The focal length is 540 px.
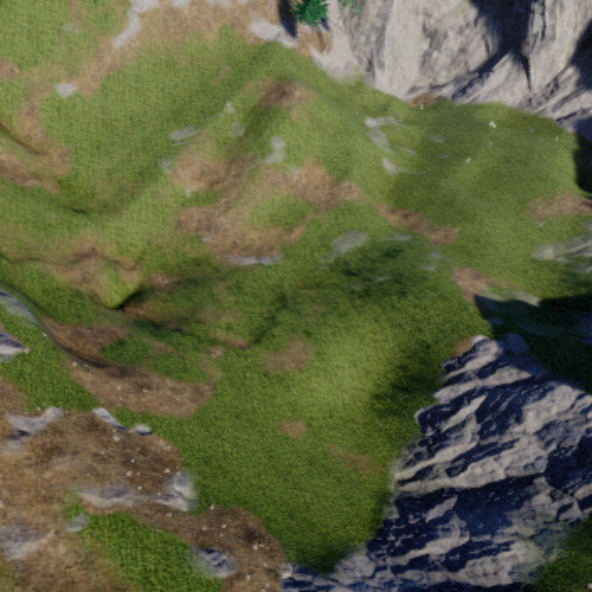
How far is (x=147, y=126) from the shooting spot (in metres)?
51.0

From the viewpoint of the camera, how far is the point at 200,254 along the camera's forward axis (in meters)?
44.7

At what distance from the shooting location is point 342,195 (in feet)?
173

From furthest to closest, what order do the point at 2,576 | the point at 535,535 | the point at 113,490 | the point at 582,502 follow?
the point at 582,502, the point at 535,535, the point at 113,490, the point at 2,576

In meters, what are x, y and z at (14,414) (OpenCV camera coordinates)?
(-11.50, 4.84, 20.14)

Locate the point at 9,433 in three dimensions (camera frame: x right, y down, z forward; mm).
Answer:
(-11255, 5382, 19291)

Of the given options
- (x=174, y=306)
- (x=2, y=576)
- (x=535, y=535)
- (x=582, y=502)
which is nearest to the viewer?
(x=2, y=576)

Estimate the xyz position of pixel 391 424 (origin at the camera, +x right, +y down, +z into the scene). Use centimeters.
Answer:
(573, 820, 3491)

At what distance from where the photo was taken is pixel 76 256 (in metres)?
39.0

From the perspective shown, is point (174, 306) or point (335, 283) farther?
point (335, 283)

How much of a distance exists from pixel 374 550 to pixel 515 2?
68798mm

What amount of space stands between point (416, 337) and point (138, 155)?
29.1m

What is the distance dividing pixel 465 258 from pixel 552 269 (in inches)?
293

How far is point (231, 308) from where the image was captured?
128 ft

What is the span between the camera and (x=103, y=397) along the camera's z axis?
2517 centimetres

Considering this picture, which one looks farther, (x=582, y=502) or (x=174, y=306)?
(x=174, y=306)

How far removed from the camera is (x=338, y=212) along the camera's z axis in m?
51.1

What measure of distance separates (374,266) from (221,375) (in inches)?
735

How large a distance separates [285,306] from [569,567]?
75.1 ft

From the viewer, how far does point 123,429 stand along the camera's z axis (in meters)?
24.1

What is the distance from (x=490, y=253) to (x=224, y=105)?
1130 inches

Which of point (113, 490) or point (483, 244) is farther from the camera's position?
point (483, 244)

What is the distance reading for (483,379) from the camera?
120 ft
